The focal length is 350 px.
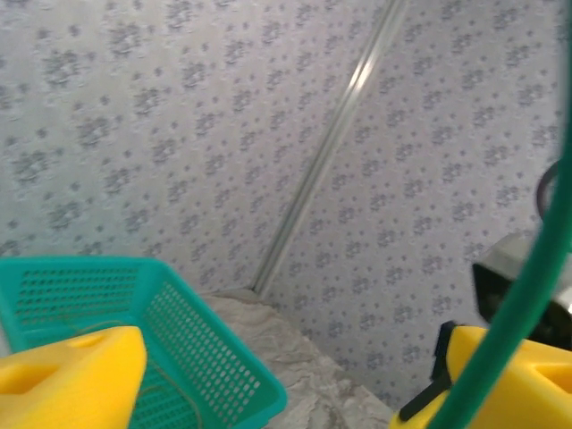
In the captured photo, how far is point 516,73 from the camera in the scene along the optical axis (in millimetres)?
698

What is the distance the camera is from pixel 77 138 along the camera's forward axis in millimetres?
464

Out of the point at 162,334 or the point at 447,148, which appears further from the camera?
the point at 447,148

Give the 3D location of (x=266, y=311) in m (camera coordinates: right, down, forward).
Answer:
(-0.058, 0.236, 0.860)

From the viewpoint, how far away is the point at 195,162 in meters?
0.63

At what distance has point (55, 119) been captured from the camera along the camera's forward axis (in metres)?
0.43

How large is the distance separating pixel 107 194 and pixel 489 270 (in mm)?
536

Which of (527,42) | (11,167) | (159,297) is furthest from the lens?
(527,42)

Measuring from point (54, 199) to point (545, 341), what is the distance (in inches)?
21.72

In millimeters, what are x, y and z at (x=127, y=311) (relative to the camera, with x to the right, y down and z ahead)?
(-281, 166, 600)

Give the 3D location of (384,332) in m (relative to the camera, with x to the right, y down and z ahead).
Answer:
(0.216, 0.267, 0.799)

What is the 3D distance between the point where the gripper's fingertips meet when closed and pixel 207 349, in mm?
480

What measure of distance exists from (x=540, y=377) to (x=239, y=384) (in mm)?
480

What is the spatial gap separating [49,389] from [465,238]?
78.0 centimetres

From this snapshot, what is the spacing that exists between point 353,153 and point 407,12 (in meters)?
0.35

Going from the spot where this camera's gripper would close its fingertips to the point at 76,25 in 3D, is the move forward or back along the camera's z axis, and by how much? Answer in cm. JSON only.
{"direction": "forward", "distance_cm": 31.3}

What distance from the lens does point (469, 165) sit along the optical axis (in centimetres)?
73.2

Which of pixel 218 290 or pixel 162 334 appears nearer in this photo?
pixel 162 334

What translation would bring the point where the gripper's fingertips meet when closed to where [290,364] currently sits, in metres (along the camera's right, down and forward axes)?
(0.000, 0.264, 0.608)

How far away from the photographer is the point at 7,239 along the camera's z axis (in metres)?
0.46

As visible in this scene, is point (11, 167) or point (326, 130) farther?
point (326, 130)

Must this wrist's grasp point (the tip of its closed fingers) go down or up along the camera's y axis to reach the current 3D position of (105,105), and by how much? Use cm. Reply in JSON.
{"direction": "up", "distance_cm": 18.3}

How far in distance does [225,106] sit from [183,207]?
0.20m

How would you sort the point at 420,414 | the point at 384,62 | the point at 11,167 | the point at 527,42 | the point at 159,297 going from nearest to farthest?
1. the point at 420,414
2. the point at 11,167
3. the point at 159,297
4. the point at 527,42
5. the point at 384,62

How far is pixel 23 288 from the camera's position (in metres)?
0.46

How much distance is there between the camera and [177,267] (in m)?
0.73

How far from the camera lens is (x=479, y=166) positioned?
0.72 meters
